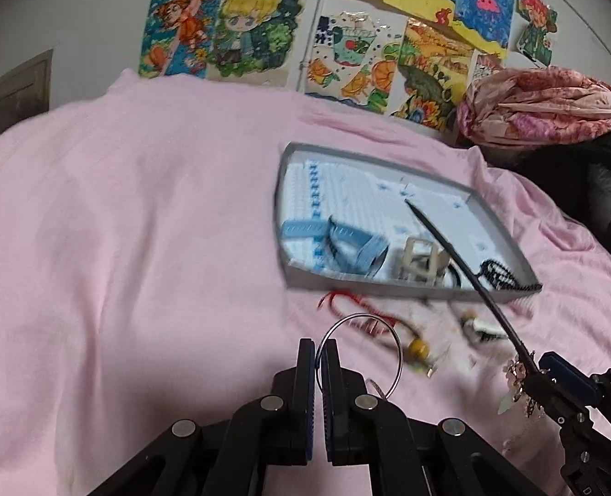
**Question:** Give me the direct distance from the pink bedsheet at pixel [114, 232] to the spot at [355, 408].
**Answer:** roughly 174 millimeters

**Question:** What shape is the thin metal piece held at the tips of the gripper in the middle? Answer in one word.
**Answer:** Round

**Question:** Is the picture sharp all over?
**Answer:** No, it looks rather soft, and the small trinkets on the fabric are blurry.

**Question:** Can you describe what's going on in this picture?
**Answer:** A black robot gripper holds a thin metal hoop above a surface draped in pink fabric, while another black arm holding a long dark stick reaches in from the right. A shallow box with a few small items sits on the fabric, and some colorful trinkets lie in front of it. Bright, cartoon-like pictures hang on the wall behind, near a bundle of patterned cloth.

